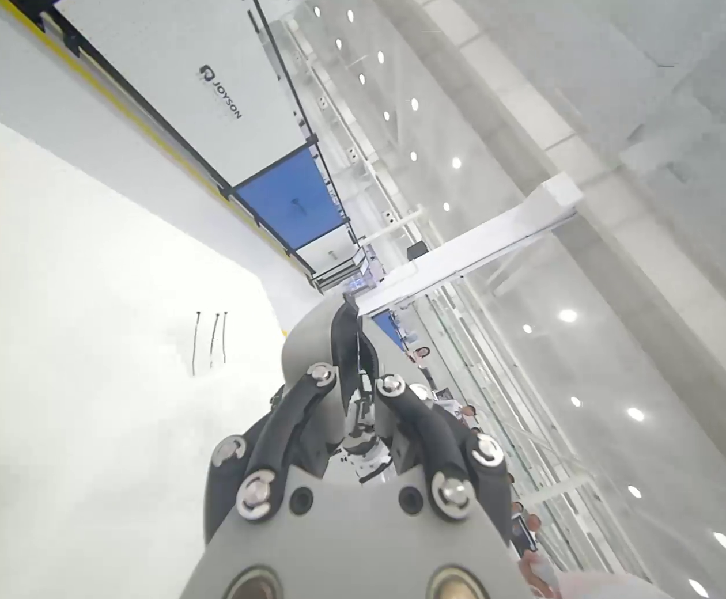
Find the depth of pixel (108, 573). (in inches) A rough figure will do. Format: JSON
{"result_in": 7}
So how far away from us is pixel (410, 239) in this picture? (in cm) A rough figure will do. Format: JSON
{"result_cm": 512}
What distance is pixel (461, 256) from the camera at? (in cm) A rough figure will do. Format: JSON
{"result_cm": 340}
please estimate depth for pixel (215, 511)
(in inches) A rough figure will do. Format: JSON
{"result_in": 2}
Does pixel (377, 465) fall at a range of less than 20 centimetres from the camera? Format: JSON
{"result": false}
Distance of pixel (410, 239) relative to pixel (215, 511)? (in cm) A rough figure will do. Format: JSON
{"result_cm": 529}
